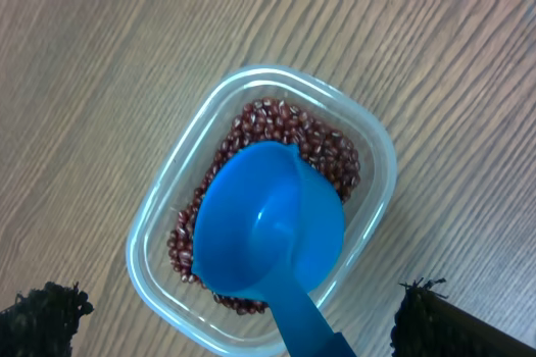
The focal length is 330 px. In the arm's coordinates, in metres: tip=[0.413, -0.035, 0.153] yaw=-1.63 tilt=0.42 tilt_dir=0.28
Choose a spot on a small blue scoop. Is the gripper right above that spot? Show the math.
Small blue scoop: at (270, 219)
Spot straight below the gripper: (264, 242)
Offset right in the image ≈ 0.002 m
Offset up in the image ≈ 0.012 m
Image right, in the arm's axes = (cos(yaw), sin(yaw)) = (cos(-1.63), sin(-1.63)) = (-0.059, -0.998)
Image up, in the arm's axes = (-sin(yaw), cos(yaw)) = (0.998, -0.059)
Move = offset right × image right + offset up × image up = 0.002 × (-0.059, -0.998) + 0.012 × (0.998, -0.059) = (0.012, -0.003) m
Target = tip + move = (0.413, -0.035) + (0.012, -0.003) = (0.425, -0.038) m
Distance to move = √(0.012² + (-0.003)²) = 0.012 m
Lined up (within 0.02 m)? 0.012 < 0.02, so yes
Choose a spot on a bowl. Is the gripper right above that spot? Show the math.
Bowl: at (242, 338)
Spot straight below the gripper: (264, 242)
Offset right in the image ≈ -0.014 m
Offset up in the image ≈ -0.059 m
Image right, in the arm's axes = (cos(yaw), sin(yaw)) = (cos(-1.63), sin(-1.63)) = (-0.059, -0.998)
Image up, in the arm's axes = (-sin(yaw), cos(yaw)) = (0.998, -0.059)
Move = offset right × image right + offset up × image up = -0.014 × (-0.059, -0.998) + (-0.059) × (0.998, -0.059) = (-0.058, 0.017) m
Target = tip + move = (0.413, -0.035) + (-0.058, 0.017) = (0.355, -0.018) m
Distance to move = √((-0.058)² + 0.017²) = 0.060 m
Lined up (within 0.02 m)? 0.060 ≥ 0.02, so no
